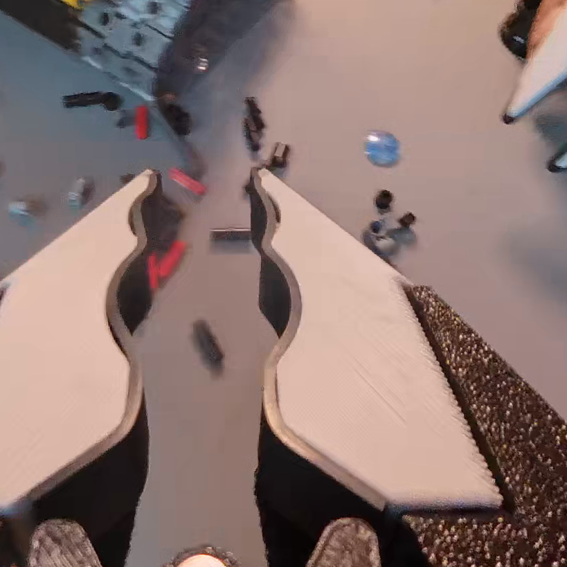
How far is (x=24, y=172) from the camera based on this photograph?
208 millimetres

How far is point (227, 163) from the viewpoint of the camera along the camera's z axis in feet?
0.757

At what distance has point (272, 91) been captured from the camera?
0.252 m

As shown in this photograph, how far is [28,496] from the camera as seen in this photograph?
63 millimetres

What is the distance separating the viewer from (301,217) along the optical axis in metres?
0.115

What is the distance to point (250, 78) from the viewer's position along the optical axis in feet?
0.827

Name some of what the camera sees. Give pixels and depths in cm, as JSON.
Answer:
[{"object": "grey table", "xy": [560, 364], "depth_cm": 22.5}]
